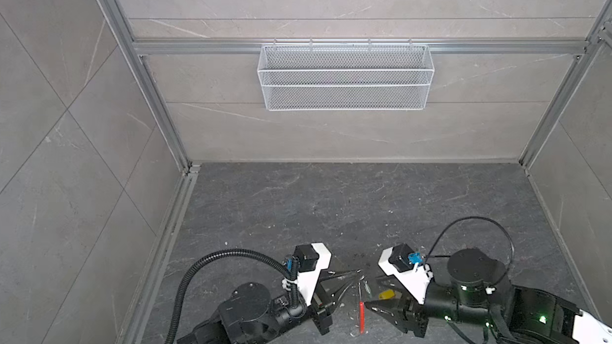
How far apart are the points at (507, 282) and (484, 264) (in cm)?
4.6
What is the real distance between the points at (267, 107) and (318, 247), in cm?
54.9
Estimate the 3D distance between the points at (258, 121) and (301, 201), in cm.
28.8
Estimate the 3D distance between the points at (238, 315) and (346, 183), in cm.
75.0
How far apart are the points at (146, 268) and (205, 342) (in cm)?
64.4
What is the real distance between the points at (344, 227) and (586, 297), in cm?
68.9
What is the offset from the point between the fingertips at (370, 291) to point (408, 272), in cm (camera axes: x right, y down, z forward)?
4.5, -5.6, -10.5
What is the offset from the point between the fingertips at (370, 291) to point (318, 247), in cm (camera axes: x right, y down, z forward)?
-8.6, -9.1, -9.2
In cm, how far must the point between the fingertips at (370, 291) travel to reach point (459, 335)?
15.8
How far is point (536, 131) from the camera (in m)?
1.166
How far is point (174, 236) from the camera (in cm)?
105.7
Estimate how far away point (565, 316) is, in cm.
46.6
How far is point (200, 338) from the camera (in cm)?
51.1
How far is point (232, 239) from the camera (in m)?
1.034
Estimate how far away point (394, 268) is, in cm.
53.1
